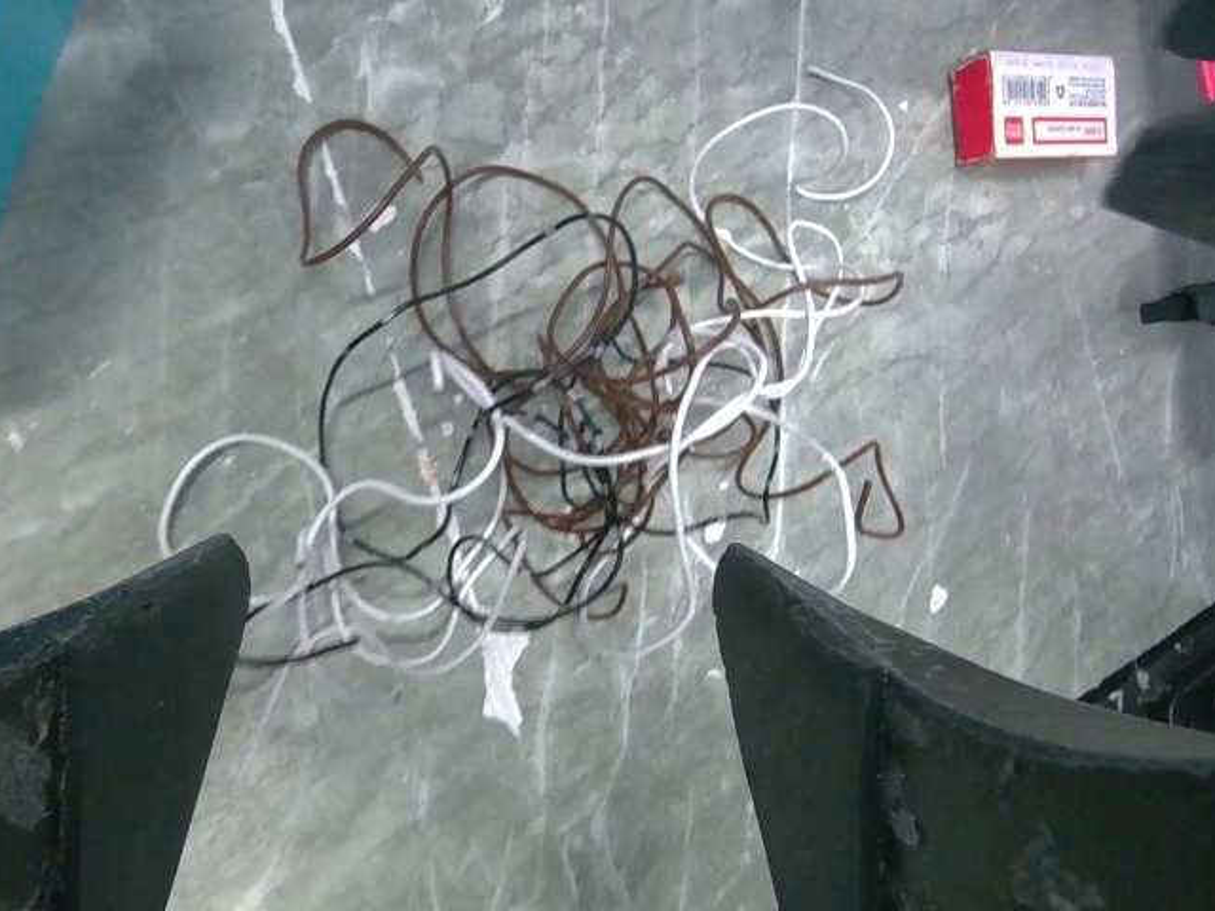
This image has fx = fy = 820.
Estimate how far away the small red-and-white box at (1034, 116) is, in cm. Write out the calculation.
Physical span ≈ 3.7 cm
Opposite edges: (1031, 53), (1037, 157)
Span in the image = √((1037 − 1031)² + (157 − 53)²) = 104 px
Distance from the camera = focal length × physical span ÷ span in the image = 820 × 3.7 ÷ 104 = 29.2 cm
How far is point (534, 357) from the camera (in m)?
0.240
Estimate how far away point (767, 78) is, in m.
0.270
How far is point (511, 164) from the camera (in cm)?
23.6
